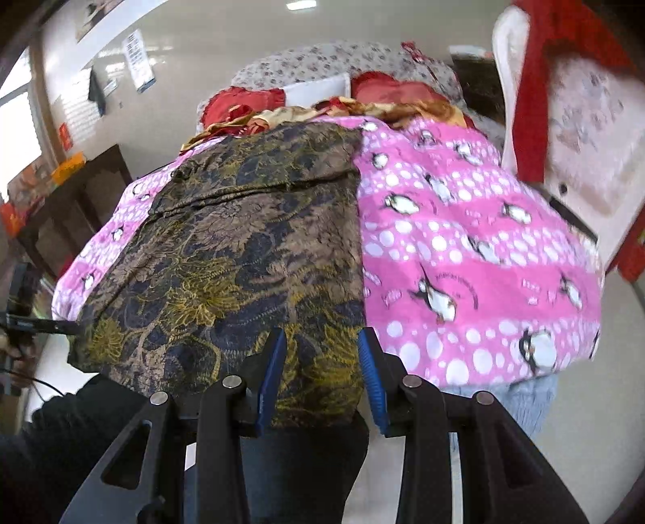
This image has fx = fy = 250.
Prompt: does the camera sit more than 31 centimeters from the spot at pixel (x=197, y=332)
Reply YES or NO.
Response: NO

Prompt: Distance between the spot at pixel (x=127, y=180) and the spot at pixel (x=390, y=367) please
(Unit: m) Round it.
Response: 2.28 meters

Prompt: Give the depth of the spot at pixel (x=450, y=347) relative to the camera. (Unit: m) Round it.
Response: 0.17 meters

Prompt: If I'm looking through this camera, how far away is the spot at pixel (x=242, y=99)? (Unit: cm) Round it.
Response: 87 centimeters

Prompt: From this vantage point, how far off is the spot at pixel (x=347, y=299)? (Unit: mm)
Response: 199 millimeters

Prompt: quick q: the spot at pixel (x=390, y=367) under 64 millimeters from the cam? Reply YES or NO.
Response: NO

